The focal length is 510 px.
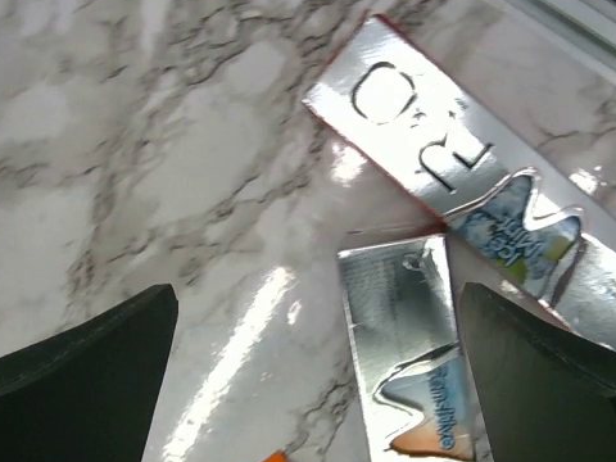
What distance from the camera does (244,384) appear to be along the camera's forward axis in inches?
10.83

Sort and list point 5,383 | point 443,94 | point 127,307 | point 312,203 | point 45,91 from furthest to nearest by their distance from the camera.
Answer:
point 45,91 > point 312,203 > point 443,94 > point 127,307 > point 5,383

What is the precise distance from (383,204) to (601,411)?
18.7 centimetres

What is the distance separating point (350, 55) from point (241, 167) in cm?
8.6

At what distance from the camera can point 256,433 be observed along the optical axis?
27.7 centimetres

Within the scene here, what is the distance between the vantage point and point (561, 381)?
0.268 feet

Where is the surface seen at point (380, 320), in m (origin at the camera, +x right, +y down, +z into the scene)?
(0.032, 0.039, 0.218)

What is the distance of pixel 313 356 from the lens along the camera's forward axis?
0.266m

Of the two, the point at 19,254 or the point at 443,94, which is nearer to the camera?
the point at 443,94

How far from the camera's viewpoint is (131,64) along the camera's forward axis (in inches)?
10.60

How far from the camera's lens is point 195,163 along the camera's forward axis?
0.268 metres

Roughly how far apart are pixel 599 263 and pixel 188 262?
0.198m

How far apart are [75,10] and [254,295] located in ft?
0.587

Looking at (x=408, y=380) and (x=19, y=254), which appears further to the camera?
(x=19, y=254)

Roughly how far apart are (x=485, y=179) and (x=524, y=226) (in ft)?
0.083

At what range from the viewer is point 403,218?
25.1 centimetres

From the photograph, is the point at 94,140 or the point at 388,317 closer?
the point at 388,317

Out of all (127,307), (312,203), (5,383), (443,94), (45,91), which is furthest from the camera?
(45,91)

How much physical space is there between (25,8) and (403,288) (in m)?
0.249

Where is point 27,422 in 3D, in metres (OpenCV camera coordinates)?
(-0.044, 0.030, 0.082)

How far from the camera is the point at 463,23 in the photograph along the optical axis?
23.7 cm

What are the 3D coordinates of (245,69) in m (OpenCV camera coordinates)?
(-0.032, -0.082, 0.259)

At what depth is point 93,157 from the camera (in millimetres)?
278
